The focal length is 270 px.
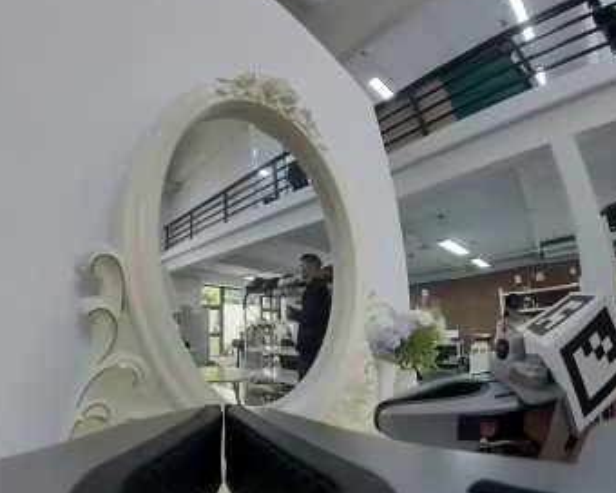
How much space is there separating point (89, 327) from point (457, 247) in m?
5.698

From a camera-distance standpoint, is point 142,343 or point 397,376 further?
point 397,376

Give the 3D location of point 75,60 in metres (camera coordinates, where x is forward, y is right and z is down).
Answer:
(0.280, -0.335, -0.310)

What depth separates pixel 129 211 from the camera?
0.930 ft

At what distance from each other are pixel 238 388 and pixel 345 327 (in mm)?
296

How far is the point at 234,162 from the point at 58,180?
1.041 feet

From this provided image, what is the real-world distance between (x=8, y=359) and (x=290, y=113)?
0.664m

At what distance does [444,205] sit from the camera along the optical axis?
3.554m

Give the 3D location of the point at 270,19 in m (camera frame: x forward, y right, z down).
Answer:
(0.782, -0.071, -0.761)

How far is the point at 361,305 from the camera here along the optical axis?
0.645 m

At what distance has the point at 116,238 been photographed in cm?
27.1

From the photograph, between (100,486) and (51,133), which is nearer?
(100,486)

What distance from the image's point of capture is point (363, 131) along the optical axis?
1.036 meters

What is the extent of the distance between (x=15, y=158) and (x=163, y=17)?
46.0 cm

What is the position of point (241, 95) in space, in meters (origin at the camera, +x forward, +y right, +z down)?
(0.489, -0.113, -0.297)

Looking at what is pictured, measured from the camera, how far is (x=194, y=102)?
1.313 ft

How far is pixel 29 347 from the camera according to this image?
0.182 metres

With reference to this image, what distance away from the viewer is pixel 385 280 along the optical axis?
835mm

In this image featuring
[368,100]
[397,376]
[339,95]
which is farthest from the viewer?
[368,100]

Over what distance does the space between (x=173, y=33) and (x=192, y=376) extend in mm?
647

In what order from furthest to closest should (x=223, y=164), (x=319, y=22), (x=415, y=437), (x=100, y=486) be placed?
(x=319, y=22), (x=223, y=164), (x=415, y=437), (x=100, y=486)

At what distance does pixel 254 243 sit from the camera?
0.498 meters

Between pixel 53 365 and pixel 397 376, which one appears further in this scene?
pixel 397 376
